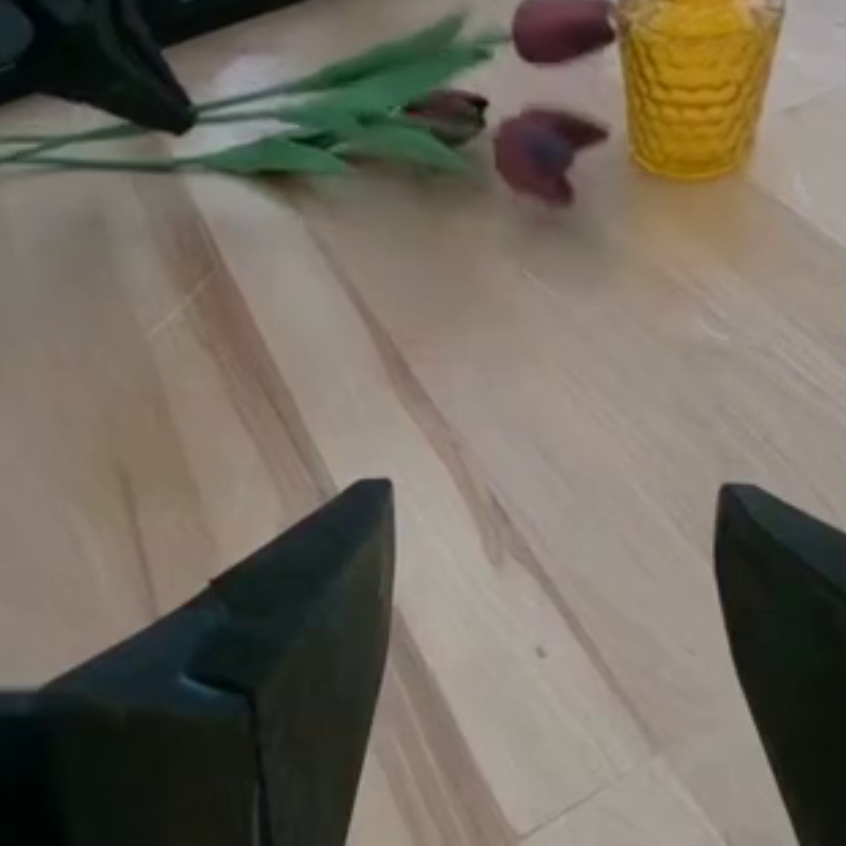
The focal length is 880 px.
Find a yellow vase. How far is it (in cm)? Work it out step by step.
Position in the image: (700, 14)
Opposite edges: (621, 50), (773, 50)
Size in the image = 773 − 621 = 152 px
True size ≈ 6.6 cm
Distance from the camera = focal length × true size / size in the image = 880 × 6.6 / 152 = 38.2 cm
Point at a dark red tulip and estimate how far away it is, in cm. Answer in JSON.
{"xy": [561, 28], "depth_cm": 44.5}
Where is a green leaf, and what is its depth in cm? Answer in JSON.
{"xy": [403, 142], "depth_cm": 45.2}
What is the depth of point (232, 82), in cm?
54.4
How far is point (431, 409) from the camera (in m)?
0.342
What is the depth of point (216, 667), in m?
0.060
